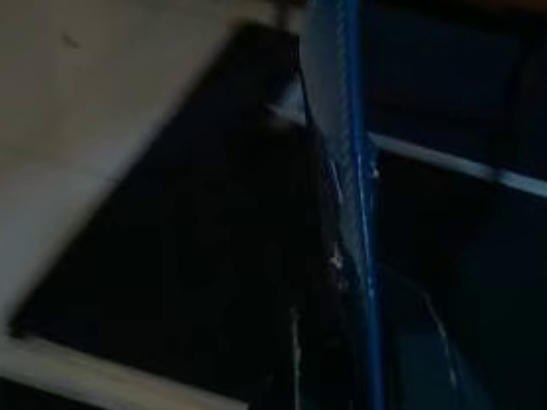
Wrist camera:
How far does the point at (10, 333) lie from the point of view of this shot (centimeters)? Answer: Approximately 103.1 cm.
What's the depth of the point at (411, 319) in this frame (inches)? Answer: Maybe 3.2 in.
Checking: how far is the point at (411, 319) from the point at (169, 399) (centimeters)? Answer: About 92.2 cm.
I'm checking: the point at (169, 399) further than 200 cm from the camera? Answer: No.
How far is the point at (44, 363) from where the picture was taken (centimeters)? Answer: Roughly 99.7 cm.
